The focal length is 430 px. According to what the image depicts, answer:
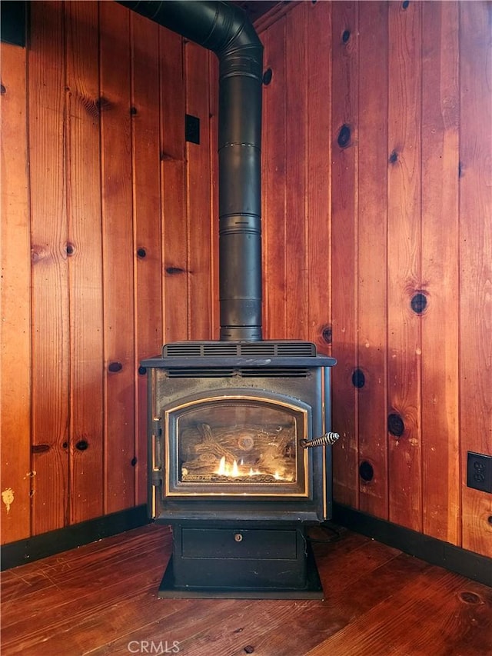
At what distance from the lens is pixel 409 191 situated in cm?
157

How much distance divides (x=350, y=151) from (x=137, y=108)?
93 cm

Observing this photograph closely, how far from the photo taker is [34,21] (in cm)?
158

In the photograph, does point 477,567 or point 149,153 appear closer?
point 477,567

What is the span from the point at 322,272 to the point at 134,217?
0.84m

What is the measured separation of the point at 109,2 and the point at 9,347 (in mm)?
1446

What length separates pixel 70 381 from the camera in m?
1.66

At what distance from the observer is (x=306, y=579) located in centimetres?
139

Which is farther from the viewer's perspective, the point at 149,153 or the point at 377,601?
the point at 149,153

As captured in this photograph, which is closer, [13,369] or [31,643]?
[31,643]

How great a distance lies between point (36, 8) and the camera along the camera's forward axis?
5.18 feet

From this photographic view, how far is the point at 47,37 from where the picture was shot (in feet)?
5.27

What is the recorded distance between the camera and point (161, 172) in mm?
1929

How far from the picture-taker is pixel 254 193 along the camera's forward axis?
63.2 inches

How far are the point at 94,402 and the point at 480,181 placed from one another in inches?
63.4

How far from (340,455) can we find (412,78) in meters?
1.48

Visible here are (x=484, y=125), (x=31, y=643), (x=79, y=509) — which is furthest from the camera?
(x=79, y=509)

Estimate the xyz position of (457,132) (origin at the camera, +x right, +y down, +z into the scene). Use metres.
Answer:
(0.71, -0.66, 1.44)

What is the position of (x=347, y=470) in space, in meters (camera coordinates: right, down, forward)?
(0.42, 0.59, 1.79)

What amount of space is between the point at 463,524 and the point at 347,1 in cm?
203

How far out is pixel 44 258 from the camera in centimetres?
160

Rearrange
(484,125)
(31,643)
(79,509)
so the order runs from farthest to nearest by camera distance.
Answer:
(79,509) → (484,125) → (31,643)

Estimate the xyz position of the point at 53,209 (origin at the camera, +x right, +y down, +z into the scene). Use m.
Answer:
(-0.73, -0.45, 1.62)
